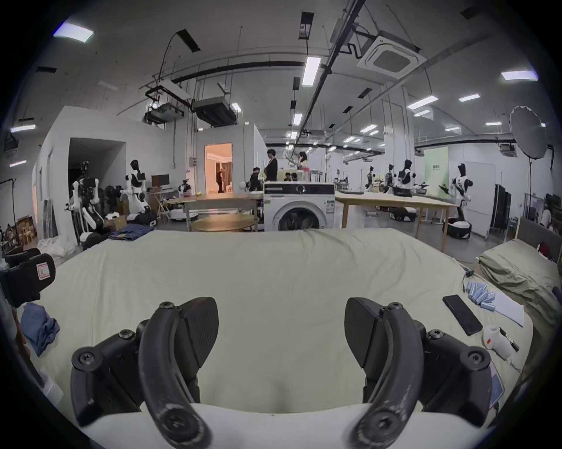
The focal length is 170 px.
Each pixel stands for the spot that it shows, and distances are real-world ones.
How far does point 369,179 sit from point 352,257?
6.267m

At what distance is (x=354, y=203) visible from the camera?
130.2 cm

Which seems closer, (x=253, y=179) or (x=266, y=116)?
(x=253, y=179)

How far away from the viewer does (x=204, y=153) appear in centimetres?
568.3

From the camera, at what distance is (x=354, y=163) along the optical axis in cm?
699.1

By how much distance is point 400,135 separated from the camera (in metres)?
4.714

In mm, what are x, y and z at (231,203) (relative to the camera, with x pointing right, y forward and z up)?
(-437, 1442, 185)

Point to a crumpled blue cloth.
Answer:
[39, 329]

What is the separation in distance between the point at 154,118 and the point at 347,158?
8326 mm

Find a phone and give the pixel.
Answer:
(461, 314)

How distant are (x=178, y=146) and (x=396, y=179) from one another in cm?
735.8

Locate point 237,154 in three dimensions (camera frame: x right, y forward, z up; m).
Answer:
(-1.628, 5.775, 2.626)

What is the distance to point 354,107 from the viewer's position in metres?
7.067

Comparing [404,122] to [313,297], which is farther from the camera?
[404,122]

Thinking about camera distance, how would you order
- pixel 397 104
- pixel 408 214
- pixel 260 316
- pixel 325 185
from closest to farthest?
pixel 260 316
pixel 325 185
pixel 408 214
pixel 397 104

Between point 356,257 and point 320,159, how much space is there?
25.699ft

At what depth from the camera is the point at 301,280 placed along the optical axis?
0.474 metres

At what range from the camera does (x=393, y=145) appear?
493.1cm

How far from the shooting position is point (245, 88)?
5.560 meters
